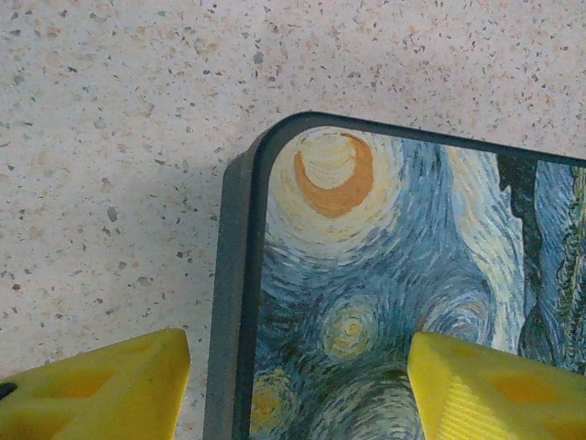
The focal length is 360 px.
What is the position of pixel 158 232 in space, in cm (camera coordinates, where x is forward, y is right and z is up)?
(14.0, -5.3, -0.5)

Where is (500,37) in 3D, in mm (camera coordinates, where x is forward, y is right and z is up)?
(184, 108, 95)

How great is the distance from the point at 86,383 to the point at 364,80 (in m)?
0.152

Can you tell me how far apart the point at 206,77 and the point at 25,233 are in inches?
3.48

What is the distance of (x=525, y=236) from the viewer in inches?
3.94

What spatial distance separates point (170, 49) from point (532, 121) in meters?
0.189

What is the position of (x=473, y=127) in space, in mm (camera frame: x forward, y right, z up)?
(183, 94, 47)

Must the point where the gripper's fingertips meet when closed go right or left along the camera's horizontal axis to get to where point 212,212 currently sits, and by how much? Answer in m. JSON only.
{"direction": "left", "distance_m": 0.034}

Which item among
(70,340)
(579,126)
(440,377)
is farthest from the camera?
(579,126)

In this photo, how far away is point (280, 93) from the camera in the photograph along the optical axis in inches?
5.95

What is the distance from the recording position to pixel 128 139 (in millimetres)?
135

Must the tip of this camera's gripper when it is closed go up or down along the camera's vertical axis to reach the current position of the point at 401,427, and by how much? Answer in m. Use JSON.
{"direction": "down", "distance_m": 0.019}

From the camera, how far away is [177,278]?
0.144 metres

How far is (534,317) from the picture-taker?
103 mm

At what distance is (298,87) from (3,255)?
0.424 feet

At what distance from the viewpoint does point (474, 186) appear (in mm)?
93

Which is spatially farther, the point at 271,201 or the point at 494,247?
the point at 494,247

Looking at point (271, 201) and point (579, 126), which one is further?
point (579, 126)

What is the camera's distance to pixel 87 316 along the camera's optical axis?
0.135 metres

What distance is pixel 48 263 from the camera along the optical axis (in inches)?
5.10

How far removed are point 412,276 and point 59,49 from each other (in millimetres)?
140

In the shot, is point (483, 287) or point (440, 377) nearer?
point (440, 377)

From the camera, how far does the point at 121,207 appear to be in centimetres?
13.6

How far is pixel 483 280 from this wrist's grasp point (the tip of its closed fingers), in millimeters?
54

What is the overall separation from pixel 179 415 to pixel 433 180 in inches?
5.41

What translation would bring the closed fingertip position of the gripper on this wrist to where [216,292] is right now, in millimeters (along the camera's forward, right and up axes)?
(49, -32, 5)

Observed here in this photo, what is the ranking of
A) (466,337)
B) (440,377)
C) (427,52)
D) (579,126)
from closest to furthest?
(440,377) → (466,337) → (427,52) → (579,126)
